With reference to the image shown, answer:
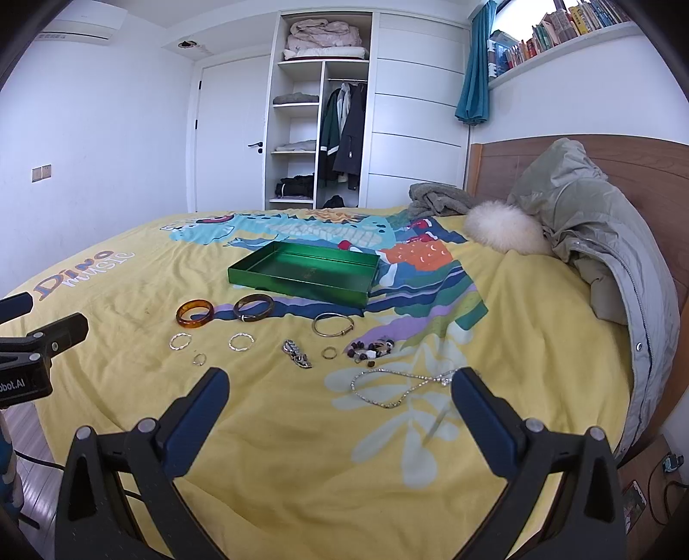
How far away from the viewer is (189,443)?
0.064m

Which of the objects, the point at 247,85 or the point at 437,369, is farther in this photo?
the point at 247,85

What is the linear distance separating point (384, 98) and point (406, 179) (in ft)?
2.020

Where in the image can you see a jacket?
(603, 224)

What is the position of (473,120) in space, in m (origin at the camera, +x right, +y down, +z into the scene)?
(0.827, -1.059, 1.244)

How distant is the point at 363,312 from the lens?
0.482 meters

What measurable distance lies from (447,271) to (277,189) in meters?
1.787

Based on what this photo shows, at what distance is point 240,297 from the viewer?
1.636 feet

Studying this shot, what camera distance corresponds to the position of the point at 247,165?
2250 mm

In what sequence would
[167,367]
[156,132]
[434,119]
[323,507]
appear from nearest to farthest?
[323,507] < [167,367] < [434,119] < [156,132]

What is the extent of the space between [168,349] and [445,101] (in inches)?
79.47

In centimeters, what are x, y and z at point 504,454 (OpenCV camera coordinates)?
(4.9, 5.0, 5.7)

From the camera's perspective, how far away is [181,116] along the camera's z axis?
1935 mm

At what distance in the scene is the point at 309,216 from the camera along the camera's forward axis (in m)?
1.204

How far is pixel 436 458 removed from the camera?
0.216 meters

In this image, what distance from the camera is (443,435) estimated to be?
238 mm

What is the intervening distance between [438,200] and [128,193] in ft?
7.605

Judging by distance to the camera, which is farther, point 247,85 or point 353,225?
point 247,85
